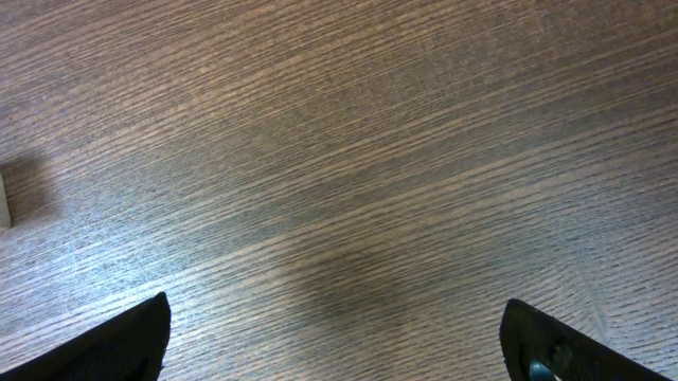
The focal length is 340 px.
point (196,358) depth (from camera) (centimeters): 14.1
point (505,118) camera distance (centimeters): 13.9
direct distance point (632,211)–point (647,320) (centimeters): 4.1
point (632,211) depth estimate (centimeters): 13.3
range to point (549,37) (centimeters): 14.1
